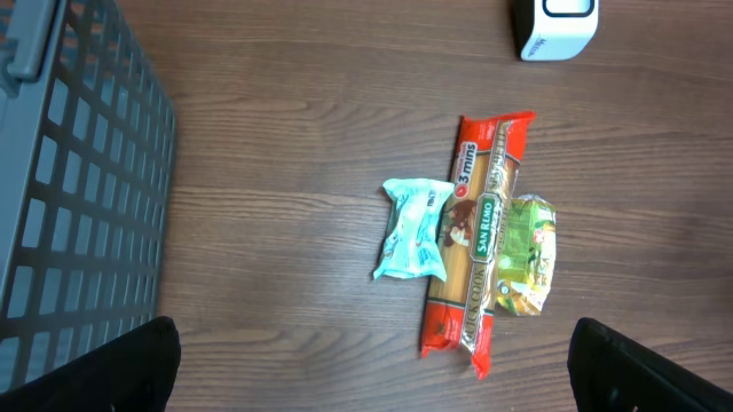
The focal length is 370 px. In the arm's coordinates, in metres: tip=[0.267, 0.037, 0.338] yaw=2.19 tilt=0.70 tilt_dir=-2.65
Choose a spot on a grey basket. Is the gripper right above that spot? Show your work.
Grey basket: pixel (87, 118)
Going straight down, the gripper lands at: (334, 304)
Offset right in the image ~ -0.179 m
Offset up in the image ~ 0.126 m
Image right, in the arm's axes = (cos(yaw), sin(yaw)) = (cos(2.19), sin(2.19)) = (-0.580, 0.814)
Image up, in the arm's axes = (-sin(yaw), cos(yaw)) = (-0.814, -0.580)
Move = offset right * image right + offset up * image up = -0.179 * (-0.580, 0.814) + 0.126 * (-0.814, -0.580) = (0.001, -0.219) m
Goal = tip + move = (0.267, 0.037) + (0.001, -0.219) = (0.268, -0.182) m
Distance to move = sqrt(0.001**2 + (-0.219)**2) = 0.219 m
Lined up (within 0.02 m)? 0.219 >= 0.02, so no
